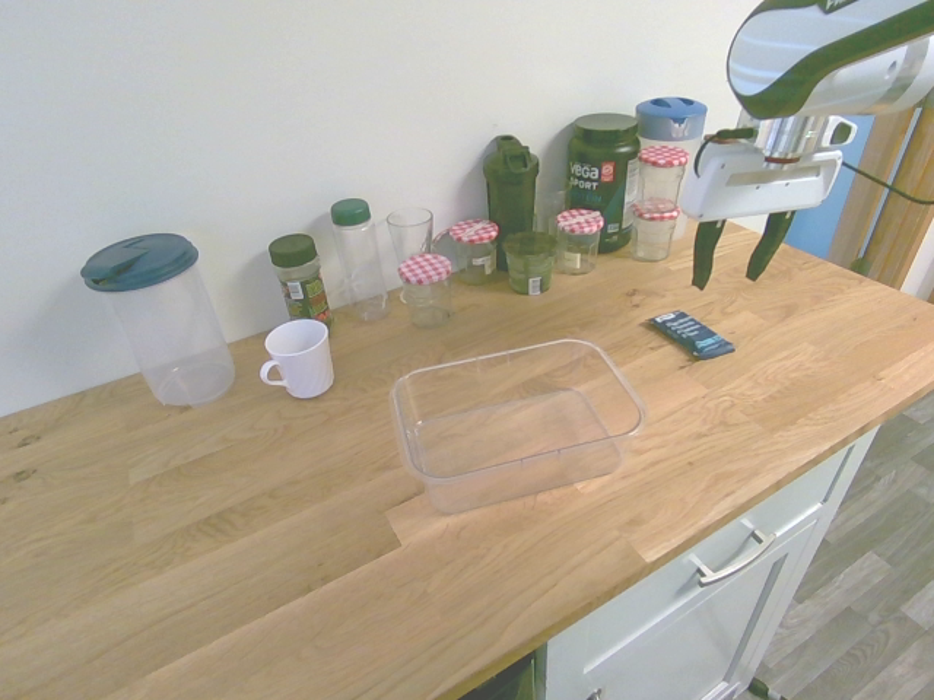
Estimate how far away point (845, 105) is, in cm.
49.2
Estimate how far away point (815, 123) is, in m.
0.583
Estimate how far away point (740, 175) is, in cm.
62.4
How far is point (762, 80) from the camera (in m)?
0.475
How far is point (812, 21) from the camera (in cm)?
43.2
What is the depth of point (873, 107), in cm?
50.0
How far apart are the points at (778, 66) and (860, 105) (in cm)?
9.8
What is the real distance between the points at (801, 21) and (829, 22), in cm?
2.4
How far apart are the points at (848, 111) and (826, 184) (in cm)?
19.2
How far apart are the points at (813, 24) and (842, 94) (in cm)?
7.7
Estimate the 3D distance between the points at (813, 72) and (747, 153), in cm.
16.9
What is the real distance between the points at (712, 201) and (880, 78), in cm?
18.2
